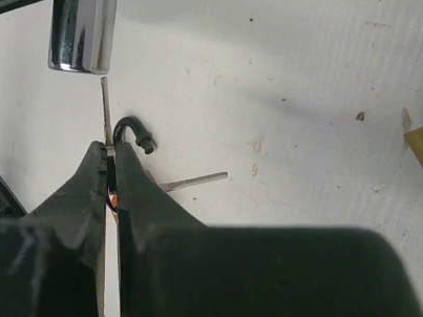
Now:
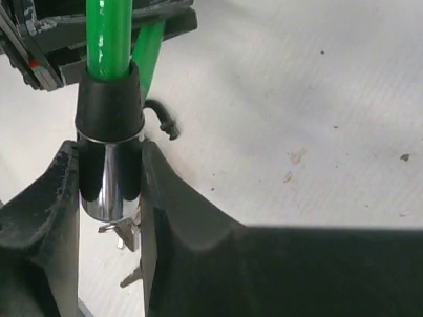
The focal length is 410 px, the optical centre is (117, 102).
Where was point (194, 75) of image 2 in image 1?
[155, 80]
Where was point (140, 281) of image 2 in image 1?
hidden
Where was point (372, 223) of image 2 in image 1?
[347, 206]
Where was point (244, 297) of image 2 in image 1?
on the gripper
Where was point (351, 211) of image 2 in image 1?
[323, 196]
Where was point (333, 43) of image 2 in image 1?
[258, 6]
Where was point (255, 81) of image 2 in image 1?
[203, 70]
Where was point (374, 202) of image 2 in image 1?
[343, 179]
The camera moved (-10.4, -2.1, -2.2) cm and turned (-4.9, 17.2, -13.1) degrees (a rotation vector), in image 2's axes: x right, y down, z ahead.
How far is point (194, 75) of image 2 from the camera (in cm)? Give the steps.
Match in image 1: (155, 80)
Lens distortion: small
Corrected for the turn = (155, 80) rotated by (4.9, -17.2, 13.1) degrees = (40, 39)
Disparity in x = 40 - 194 = -154 px
Pixels from centre = 40 - 117 = -77 px
Depth = (focal length * move right - pixels from centre * move ahead) / disparity = (410 * (-10.4) - (-77) * (-2.2)) / (-154) = (-4264 - 169.4) / (-154) = -4433.4 / (-154) = 28.8 cm
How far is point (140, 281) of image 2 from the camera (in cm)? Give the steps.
Match in image 1: hidden, so can't triangulate
Estimated depth: about 30.5 cm
